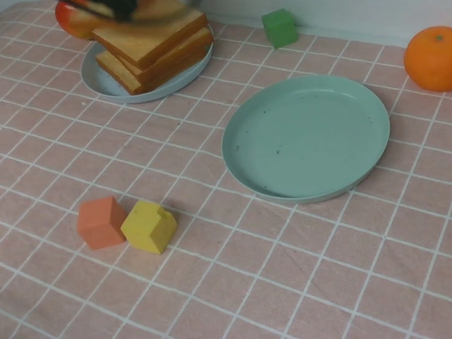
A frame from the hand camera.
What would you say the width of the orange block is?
Maybe 4.6cm.
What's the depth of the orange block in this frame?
Maybe 55.9cm.
